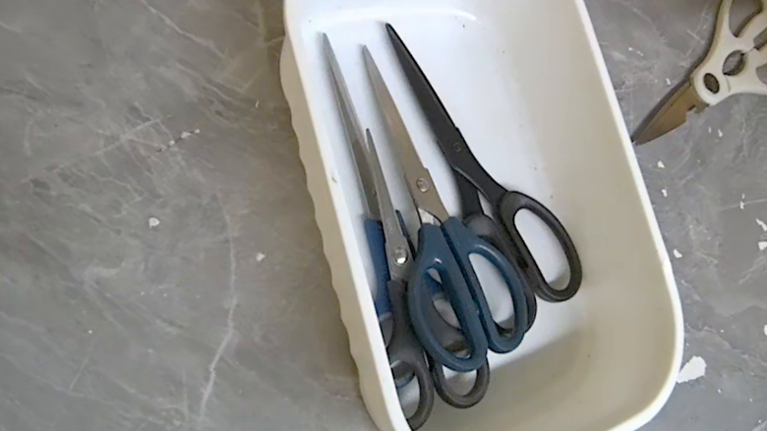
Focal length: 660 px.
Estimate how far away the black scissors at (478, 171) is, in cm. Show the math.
Actual size ≈ 16.6 cm
Edges: (389, 38), (564, 300)
Size in the image = √((564 − 389)² + (300 − 38)²) = 315 px
Depth = focal length × actual size / size in the image = 660 × 16.6 / 315 = 34.8 cm
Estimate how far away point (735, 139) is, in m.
0.47
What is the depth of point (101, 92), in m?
0.30
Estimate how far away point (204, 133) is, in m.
0.32
